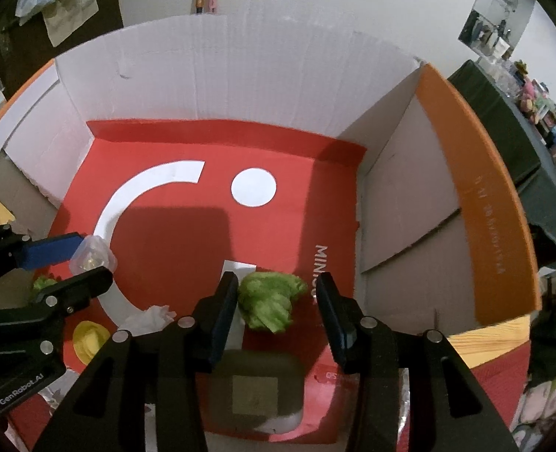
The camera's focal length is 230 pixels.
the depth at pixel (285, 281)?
4 inches
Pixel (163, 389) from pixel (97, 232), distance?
6 inches
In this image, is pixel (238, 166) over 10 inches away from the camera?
No
